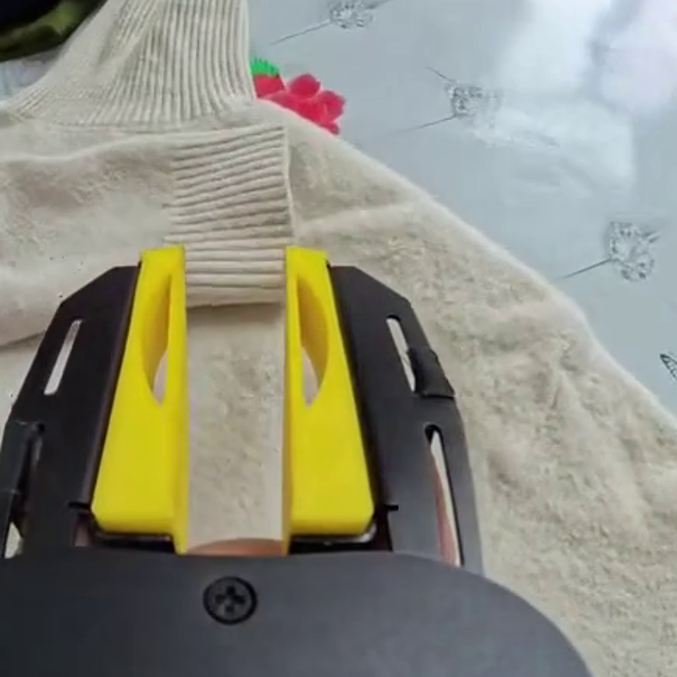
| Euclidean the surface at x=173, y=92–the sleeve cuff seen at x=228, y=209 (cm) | 10.4 |
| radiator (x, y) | Not visible. |
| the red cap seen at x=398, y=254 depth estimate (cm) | No red cap in this image. |
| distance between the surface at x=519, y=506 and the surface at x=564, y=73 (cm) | 24.5 |
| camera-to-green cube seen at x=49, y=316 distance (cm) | Can't see any green cube. |
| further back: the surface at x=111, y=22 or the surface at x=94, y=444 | surface at x=111, y=22 |
